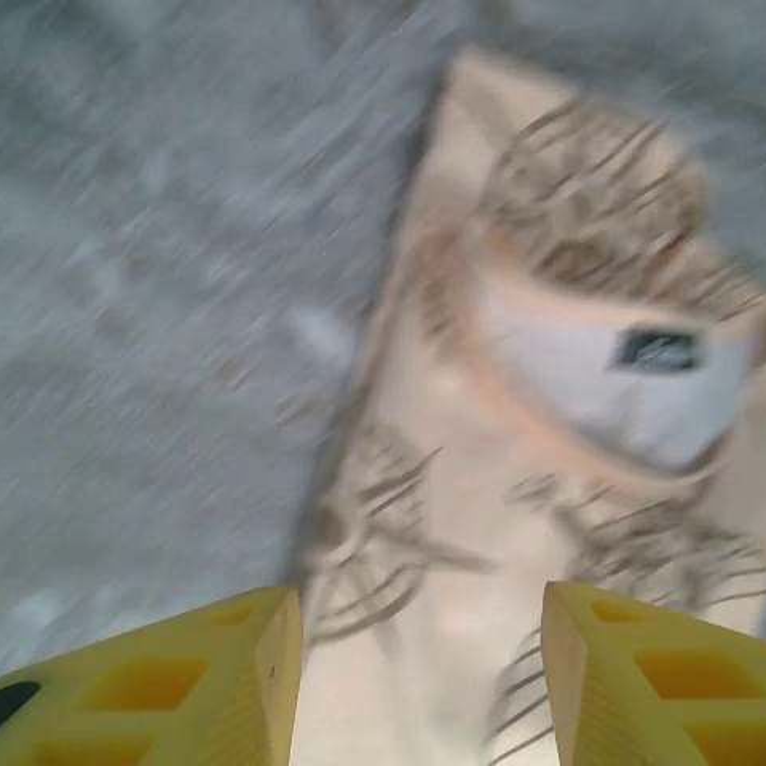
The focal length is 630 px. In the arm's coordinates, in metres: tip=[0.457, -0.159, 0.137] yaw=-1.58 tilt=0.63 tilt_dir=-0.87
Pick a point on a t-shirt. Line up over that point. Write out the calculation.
T-shirt: pixel (434, 481)
Where the gripper would land: (239, 479)
Offset right in the image: about 0.069 m
Offset up in the image: about -0.007 m
Image right, in the arm's axes = (cos(yaw), sin(yaw)) = (cos(-1.58), sin(-1.58)) = (-0.009, -1.000)
Image up, in the arm's axes = (-sin(yaw), cos(yaw)) = (1.000, -0.009)
Move = offset right * image right + offset up * image up = 0.069 * (-0.009, -1.000) + (-0.007) * (1.000, -0.009) = (-0.008, -0.069) m
Goal = tip + move = (0.457, -0.159) + (-0.008, -0.069) = (0.449, -0.228) m
Length of the move = sqrt((-0.008)^2 + (-0.069)^2) = 0.069 m
Lined up before the move (within 0.02 m)? 0.069 >= 0.02, so no
